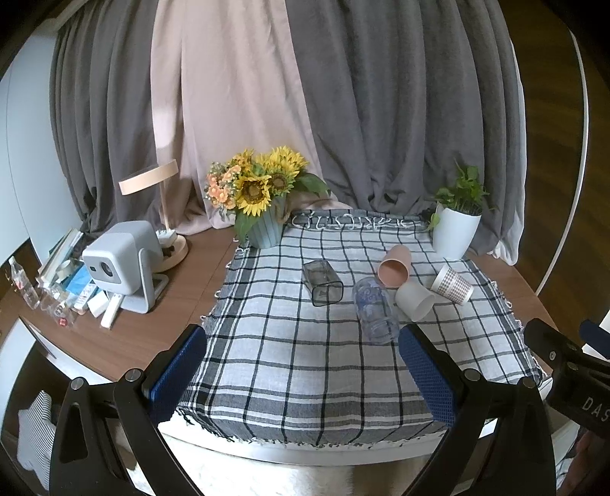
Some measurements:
- camera to the spot at pixel (208, 178) distance pls
Use cm.
- around 49.7 cm
- camera to the white plant pot distance pls
Use cm.
- around 53.5 cm
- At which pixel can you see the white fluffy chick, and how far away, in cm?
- not in view
- I'm checking: the pink cup further than 20 cm from the camera?
- yes
- Find the depth of the sunflower vase. Use cm.
- around 61.8 cm
- Give the pixel coordinates of a white cup.
- (415, 301)
- How far does the spot at pixel (330, 401) lie from the point of view of this shot, in cm?
- around 30.8 cm
